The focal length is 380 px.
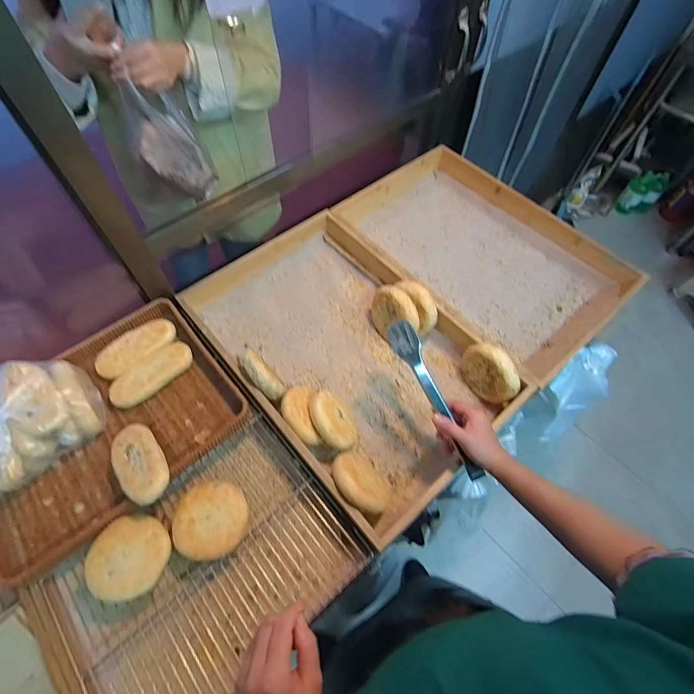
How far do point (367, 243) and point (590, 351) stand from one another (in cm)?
61.7

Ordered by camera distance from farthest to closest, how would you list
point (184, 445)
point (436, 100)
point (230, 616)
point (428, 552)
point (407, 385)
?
point (428, 552)
point (436, 100)
point (407, 385)
point (184, 445)
point (230, 616)

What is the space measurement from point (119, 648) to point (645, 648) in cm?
64.0

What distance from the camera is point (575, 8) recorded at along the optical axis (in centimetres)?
111.5

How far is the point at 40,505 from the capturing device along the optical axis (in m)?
0.607

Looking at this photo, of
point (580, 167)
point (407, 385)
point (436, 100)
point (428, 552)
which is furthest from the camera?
point (580, 167)

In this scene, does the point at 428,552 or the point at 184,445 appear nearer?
the point at 184,445

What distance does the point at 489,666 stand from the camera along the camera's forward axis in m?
0.271

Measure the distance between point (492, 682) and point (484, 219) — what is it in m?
0.989

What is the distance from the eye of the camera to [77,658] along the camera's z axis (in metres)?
0.526

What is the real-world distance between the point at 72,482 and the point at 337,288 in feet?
2.044

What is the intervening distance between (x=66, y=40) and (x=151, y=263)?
0.391 m

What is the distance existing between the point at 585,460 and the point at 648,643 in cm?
165.4

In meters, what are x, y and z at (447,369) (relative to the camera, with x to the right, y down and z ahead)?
(0.211, 0.047, 0.796)

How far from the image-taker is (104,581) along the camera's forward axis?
0.537 metres

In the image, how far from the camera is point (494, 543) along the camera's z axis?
1368 millimetres

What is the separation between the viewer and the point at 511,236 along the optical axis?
99.4cm

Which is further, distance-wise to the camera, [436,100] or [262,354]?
[436,100]

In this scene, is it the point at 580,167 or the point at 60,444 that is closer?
the point at 60,444

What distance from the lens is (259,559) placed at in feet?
1.930

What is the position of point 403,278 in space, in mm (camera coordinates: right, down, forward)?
(121, -148, 814)

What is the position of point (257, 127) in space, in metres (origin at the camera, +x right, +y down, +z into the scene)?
(-0.251, -0.614, 1.061)

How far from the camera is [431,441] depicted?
2.339 feet
